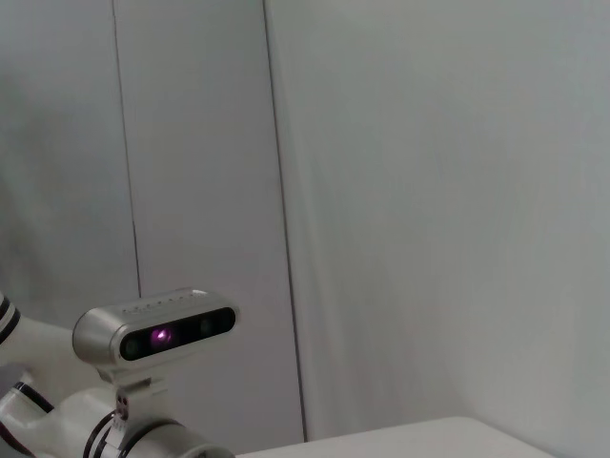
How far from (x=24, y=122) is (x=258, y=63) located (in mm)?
464

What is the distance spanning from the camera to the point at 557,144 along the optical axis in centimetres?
60.1

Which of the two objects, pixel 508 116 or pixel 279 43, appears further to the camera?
pixel 279 43

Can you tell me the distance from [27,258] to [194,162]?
350mm

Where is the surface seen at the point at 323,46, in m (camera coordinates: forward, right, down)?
(1.048, 0.022, -0.333)

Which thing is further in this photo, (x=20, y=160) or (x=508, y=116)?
(x=20, y=160)

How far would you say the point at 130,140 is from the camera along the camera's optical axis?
3.609ft

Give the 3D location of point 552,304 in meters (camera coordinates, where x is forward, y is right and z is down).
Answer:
(0.628, 0.260, 0.080)

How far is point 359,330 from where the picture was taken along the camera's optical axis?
1.038 m

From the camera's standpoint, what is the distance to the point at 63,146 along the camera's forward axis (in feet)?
3.468

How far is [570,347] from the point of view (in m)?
0.610

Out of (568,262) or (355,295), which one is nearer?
(568,262)

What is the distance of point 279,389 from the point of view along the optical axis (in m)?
1.247

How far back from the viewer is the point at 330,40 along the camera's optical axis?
1.024 meters

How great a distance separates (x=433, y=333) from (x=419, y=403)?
0.127m

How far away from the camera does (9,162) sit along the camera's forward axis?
1028 millimetres

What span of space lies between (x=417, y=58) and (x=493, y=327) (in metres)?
0.375

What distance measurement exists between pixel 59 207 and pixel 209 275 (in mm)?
306

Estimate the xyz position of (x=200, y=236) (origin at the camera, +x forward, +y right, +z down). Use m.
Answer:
(1.166, -0.224, 0.012)

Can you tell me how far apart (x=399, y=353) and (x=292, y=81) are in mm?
594

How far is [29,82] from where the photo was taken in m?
1.031
